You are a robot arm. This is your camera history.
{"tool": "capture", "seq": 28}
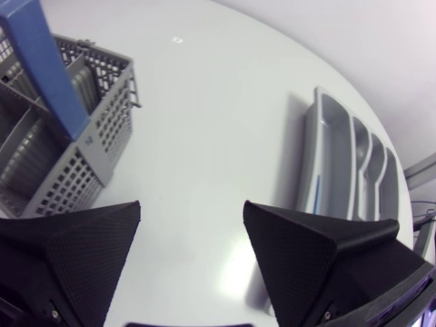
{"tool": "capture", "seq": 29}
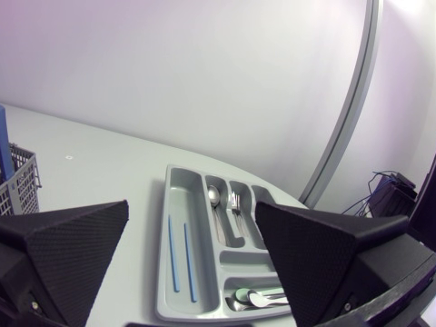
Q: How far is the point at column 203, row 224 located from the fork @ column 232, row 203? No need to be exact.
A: Around 15 cm.
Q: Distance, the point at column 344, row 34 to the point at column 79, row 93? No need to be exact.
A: Around 115 cm.
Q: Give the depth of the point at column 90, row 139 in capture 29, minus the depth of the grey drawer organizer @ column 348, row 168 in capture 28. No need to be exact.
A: 28 cm.
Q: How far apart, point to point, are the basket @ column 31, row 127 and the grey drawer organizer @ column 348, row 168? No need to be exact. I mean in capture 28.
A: Around 40 cm.
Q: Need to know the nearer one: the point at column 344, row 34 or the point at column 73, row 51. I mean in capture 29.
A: The point at column 73, row 51.
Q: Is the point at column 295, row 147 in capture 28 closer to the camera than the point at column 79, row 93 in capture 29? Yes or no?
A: Yes.
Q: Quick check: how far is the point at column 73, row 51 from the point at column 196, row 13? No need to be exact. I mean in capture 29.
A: Around 46 cm.
